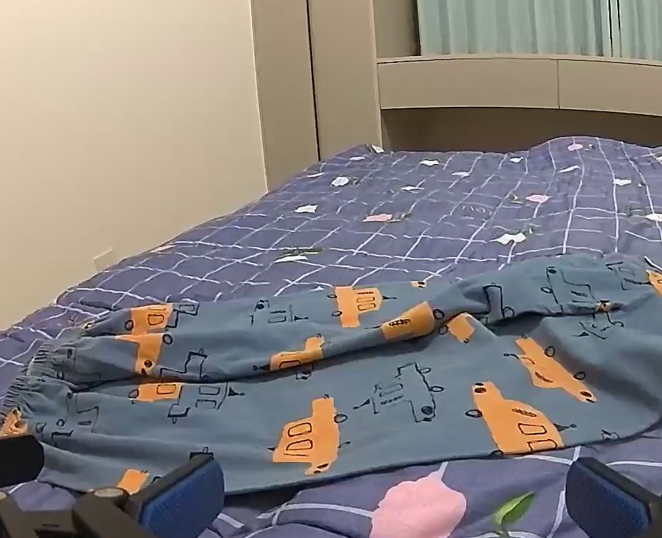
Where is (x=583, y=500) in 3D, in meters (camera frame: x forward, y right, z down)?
(0.103, 0.057, 0.052)

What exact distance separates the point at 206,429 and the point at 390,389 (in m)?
0.128

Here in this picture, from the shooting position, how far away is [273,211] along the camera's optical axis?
3.136 feet

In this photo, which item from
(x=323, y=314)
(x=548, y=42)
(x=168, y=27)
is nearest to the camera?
(x=323, y=314)

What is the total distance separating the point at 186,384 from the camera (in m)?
0.403

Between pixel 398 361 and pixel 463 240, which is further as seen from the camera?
pixel 463 240

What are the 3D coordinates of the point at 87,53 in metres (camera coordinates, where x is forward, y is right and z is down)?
(1.457, -0.769, -0.686)

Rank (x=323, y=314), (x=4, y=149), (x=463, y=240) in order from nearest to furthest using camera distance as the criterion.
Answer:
(x=323, y=314)
(x=463, y=240)
(x=4, y=149)

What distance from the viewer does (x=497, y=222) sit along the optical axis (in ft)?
2.532

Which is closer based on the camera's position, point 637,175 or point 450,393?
point 450,393

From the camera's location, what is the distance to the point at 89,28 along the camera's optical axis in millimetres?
1445

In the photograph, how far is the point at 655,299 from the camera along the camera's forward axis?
39.0cm

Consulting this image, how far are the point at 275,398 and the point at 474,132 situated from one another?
1897 mm

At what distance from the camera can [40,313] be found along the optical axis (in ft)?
2.076

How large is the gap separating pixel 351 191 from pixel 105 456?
82.7cm

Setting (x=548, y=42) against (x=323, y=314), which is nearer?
(x=323, y=314)

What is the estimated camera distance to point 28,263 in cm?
135.7

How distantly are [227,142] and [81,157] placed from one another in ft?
2.362

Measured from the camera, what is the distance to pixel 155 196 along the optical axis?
5.869 ft

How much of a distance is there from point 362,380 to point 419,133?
1.931 meters

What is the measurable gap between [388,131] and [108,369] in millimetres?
1877

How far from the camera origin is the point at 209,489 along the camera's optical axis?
0.118 m

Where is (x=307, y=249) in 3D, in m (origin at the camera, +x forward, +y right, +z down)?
(0.722, -0.032, -0.026)
